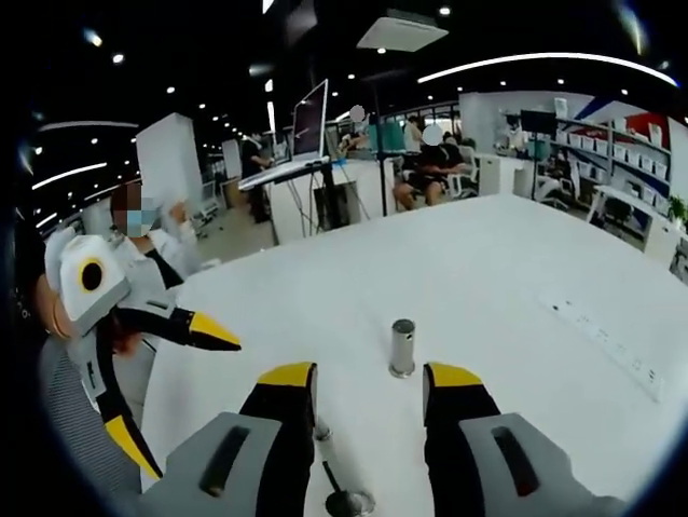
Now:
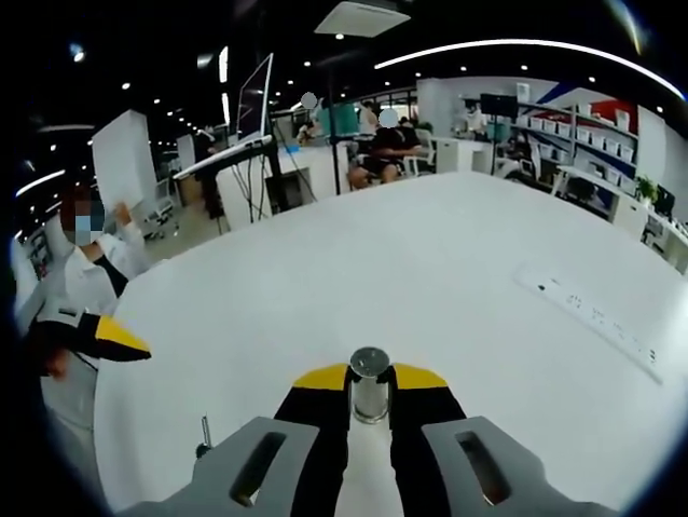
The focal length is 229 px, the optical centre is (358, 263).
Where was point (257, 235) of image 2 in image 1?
[313, 249]
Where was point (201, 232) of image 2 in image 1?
[245, 235]
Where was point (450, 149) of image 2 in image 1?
[492, 166]
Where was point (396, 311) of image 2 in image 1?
[435, 320]
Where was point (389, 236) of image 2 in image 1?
[433, 258]
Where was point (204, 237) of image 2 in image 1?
[254, 242]
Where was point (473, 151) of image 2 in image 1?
[515, 169]
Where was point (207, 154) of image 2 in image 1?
[255, 163]
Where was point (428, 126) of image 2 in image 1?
[471, 143]
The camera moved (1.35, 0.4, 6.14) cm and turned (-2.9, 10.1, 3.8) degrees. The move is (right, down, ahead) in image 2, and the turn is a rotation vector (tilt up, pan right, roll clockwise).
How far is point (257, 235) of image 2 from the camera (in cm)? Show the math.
Match in image 1: (313, 249)
Lens distortion: too large to triangulate
Depth by eye: about 40.2 cm
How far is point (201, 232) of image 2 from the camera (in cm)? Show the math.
Match in image 1: (245, 235)
Lens distortion: too large to triangulate
Depth by eye: about 252.2 cm
